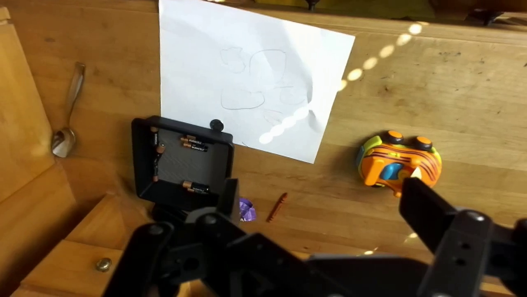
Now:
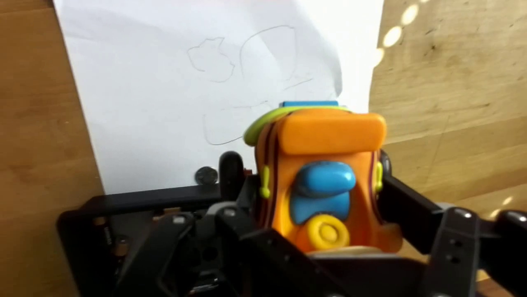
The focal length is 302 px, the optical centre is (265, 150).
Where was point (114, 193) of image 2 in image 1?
[165, 117]
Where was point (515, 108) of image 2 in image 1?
[454, 153]
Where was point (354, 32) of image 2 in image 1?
[326, 64]
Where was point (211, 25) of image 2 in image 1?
[236, 39]
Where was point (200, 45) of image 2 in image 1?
[227, 49]
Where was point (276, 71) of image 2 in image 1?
[270, 76]
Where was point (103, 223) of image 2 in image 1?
[155, 131]
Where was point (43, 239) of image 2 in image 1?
[126, 129]
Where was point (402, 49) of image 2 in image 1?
[361, 84]
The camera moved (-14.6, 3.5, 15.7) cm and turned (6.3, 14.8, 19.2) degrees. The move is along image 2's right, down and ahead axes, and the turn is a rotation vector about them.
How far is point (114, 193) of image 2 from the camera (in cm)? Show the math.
Same point in image 1: (165, 117)
Lens distortion: small
With the camera's turn undone = (165, 117) rotated by (-6.3, -14.8, -19.2) degrees = (69, 201)
Parallax in x = 69 - 114 = -45 px
Pixels from centre = 69 - 265 = -196 px
Depth = (focal length * move right - pixels from centre * move ahead) / parallax = (302 * (-14.6) - (-196) * 15.7) / (-45) = (-4409.2 - (-3077.2)) / (-45) = -1332 / (-45) = 29.6 cm
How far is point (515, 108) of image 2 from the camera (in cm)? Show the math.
Same point in image 1: (454, 153)
Lens distortion: small
With the camera's turn undone = (454, 153) rotated by (-6.3, -14.8, -19.2) degrees = (357, 140)
Parallax in x = 357 - 515 = -158 px
Pixels from centre = 357 - 265 = 92 px
Depth = (focal length * move right - pixels from centre * move ahead) / parallax = (302 * (-14.6) - 92 * 15.7) / (-158) = (-4409.2 - 1444.4) / (-158) = -5853.6 / (-158) = 37.0 cm
